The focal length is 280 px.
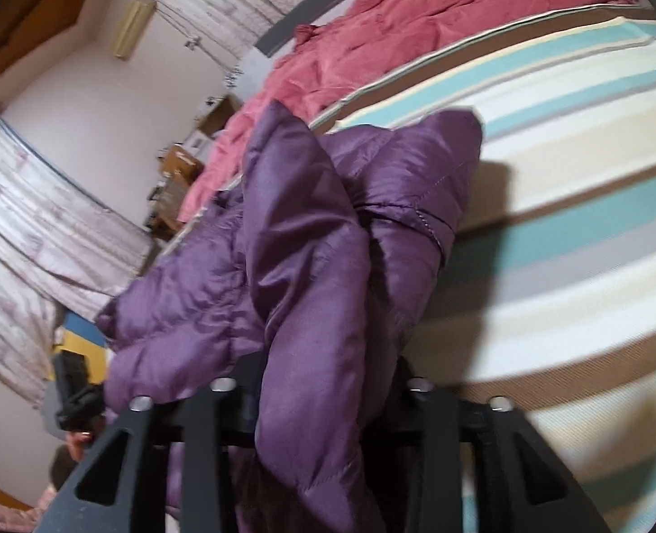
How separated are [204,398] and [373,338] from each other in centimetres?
5.5

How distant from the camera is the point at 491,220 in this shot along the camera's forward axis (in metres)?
0.13

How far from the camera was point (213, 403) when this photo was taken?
6.9 cm

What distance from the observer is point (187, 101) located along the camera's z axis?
2.37 metres

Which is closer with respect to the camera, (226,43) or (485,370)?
(485,370)

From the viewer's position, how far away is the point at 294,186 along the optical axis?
0.10 m

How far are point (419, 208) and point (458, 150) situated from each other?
1.81 inches

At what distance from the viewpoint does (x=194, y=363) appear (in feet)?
0.42

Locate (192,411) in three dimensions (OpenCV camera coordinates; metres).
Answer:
(-0.038, 0.041, 0.065)

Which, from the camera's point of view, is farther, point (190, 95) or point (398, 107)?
point (190, 95)

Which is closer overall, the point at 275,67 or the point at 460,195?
the point at 460,195

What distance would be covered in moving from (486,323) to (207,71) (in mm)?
3080

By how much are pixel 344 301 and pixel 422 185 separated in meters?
0.06

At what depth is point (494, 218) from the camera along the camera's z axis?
0.13m

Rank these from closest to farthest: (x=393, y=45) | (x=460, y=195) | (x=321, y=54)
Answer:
(x=460, y=195) → (x=393, y=45) → (x=321, y=54)

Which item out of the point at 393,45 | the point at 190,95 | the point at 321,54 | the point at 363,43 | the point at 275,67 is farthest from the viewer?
the point at 190,95

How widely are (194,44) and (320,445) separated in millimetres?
3075

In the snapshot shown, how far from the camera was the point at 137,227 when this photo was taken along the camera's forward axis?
184.4cm

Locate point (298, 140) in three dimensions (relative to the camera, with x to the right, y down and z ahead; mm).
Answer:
(-12, -50, 101)

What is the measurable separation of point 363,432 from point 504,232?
11.8 cm

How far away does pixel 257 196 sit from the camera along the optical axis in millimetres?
96

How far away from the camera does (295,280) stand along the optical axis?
3.60 inches

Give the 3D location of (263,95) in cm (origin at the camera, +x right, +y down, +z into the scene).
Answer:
(-25.5, -67.7, 93.2)
